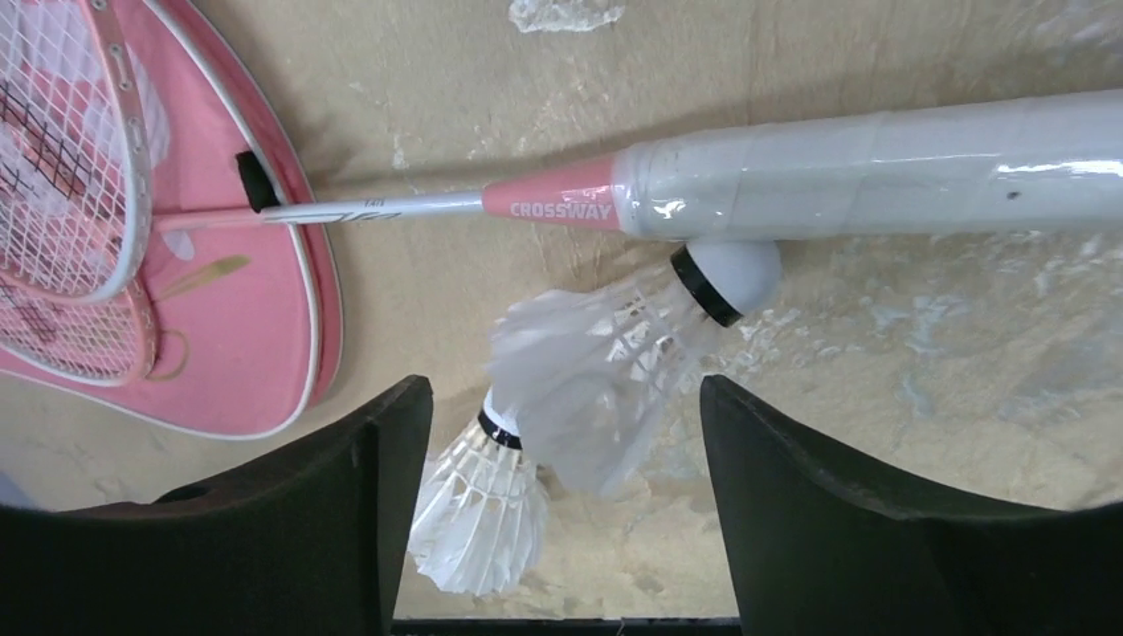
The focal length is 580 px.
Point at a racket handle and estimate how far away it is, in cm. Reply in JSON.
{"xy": [1000, 166], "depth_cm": 11.0}
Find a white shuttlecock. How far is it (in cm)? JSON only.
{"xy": [661, 327], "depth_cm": 15.6}
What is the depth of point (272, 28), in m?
0.195
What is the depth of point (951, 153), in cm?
11.3
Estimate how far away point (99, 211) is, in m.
0.245
